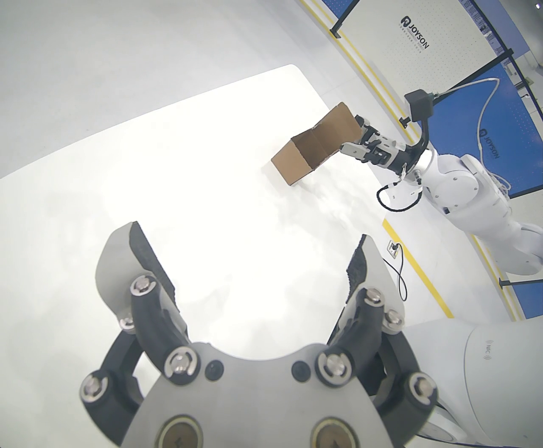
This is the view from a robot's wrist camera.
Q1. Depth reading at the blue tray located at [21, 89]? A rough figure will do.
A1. I can't tell, because I don't see any blue tray.

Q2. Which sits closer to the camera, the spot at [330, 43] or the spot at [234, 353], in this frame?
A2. Should be the spot at [234, 353].

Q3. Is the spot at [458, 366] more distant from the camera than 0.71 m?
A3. No

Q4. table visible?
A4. Yes

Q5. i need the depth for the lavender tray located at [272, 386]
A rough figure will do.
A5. I can't answer that: there isn't a lavender tray in the photo.

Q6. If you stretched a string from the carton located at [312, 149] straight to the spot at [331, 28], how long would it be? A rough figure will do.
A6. About 3.1 m.

